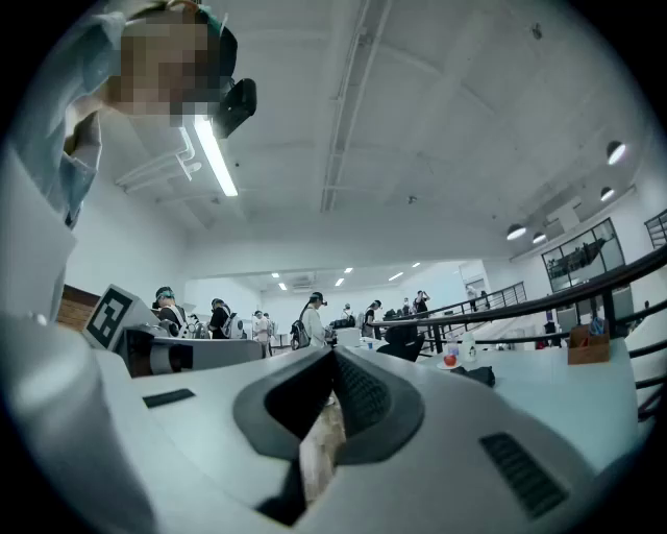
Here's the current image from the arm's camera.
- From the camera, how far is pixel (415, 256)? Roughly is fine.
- About 11 ft from the camera.
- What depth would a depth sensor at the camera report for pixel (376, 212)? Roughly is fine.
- 12 ft.
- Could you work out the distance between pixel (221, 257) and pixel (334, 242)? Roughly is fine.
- That's roughly 8 ft.
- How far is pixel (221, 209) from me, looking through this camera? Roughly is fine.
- 9 ft.
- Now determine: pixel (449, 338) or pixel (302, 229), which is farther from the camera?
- Probably pixel (302, 229).
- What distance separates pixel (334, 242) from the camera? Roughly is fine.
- The depth is 11 ft.
